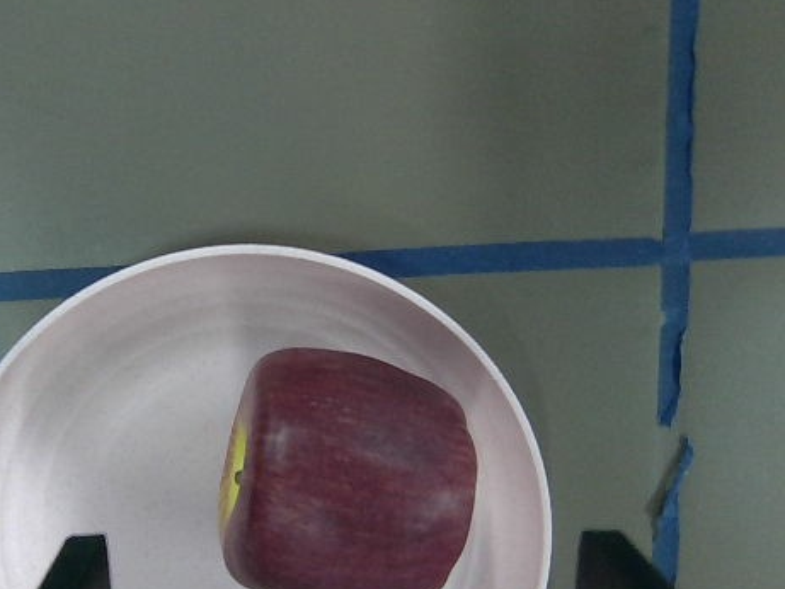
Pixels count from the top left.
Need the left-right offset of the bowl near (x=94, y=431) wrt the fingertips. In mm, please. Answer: Roughly 78 mm left for the bowl near (x=94, y=431).
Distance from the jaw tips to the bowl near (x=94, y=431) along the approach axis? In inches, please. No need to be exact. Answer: Something like 4 in.
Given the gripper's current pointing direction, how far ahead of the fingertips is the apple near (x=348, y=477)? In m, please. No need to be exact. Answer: The apple near (x=348, y=477) is 0.04 m ahead.
